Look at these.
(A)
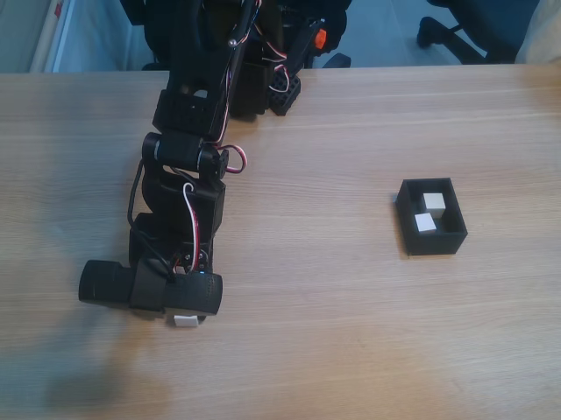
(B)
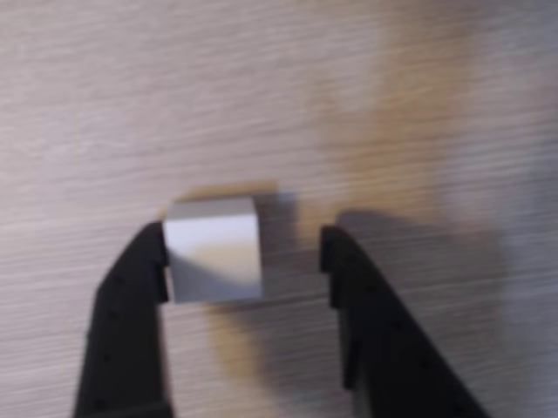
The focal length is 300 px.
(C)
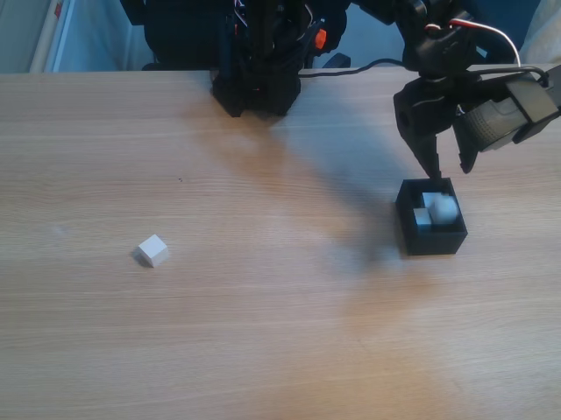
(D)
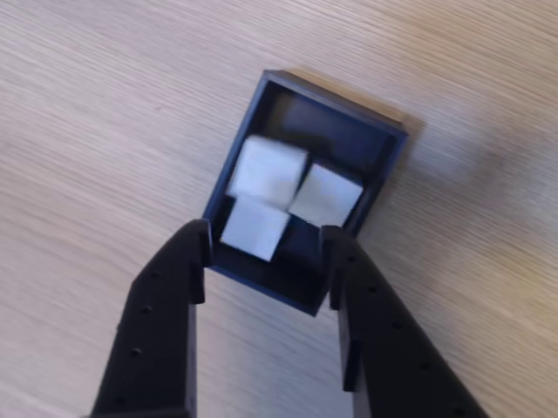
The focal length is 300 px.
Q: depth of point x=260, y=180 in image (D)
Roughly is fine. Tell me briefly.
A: Roughly 12 centimeters.
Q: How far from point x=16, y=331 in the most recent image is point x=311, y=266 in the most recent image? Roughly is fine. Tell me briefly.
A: That's roughly 16 centimeters.
